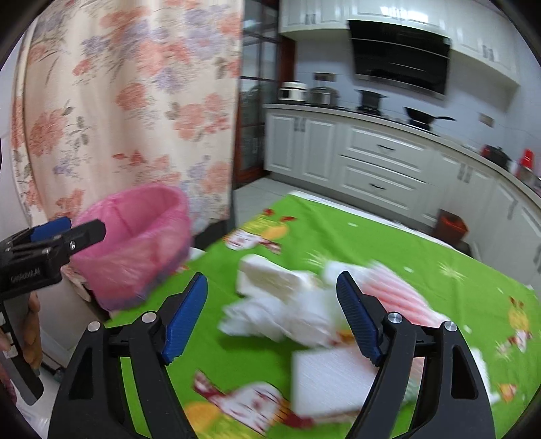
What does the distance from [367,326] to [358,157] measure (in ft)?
5.441

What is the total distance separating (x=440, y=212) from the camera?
119.1 centimetres

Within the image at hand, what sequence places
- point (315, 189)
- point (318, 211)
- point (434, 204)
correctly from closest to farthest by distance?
point (318, 211)
point (434, 204)
point (315, 189)

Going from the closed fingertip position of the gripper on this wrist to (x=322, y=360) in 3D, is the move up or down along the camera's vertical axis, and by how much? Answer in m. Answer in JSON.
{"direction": "down", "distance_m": 0.079}

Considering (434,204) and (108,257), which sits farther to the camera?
(434,204)

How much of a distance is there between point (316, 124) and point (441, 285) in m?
1.612

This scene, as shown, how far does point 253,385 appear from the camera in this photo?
0.164m

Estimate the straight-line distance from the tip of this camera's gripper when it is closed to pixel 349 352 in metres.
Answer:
0.101

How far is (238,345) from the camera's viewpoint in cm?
20.3

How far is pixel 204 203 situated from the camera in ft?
2.195

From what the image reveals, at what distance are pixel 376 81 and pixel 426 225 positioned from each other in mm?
1406

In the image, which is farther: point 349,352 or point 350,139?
point 350,139

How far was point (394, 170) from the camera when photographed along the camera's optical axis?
1.353m

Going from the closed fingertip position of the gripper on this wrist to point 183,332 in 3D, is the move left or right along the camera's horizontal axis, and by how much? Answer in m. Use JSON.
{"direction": "left", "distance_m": 0.038}

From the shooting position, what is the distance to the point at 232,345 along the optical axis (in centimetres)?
20.3

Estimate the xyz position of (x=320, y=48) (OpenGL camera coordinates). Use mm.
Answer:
(521, 1877, -1606)

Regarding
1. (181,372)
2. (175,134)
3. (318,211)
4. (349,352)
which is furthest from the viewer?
(175,134)

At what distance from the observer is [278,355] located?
7.66 inches

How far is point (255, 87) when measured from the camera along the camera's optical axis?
5.985ft

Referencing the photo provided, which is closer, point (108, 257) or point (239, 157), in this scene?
point (108, 257)

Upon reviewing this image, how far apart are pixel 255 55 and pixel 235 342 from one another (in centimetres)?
231.8

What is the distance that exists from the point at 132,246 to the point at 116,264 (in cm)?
3.5

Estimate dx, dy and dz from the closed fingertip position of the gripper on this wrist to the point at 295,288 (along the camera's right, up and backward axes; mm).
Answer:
(26, -39, -102)

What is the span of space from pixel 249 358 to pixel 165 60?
0.641 m

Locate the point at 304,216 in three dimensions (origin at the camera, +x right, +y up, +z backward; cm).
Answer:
(6.7, 1.4, -42.8)

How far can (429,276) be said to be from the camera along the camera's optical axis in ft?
0.911

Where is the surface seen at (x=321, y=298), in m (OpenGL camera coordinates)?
(0.050, -0.076, -0.198)
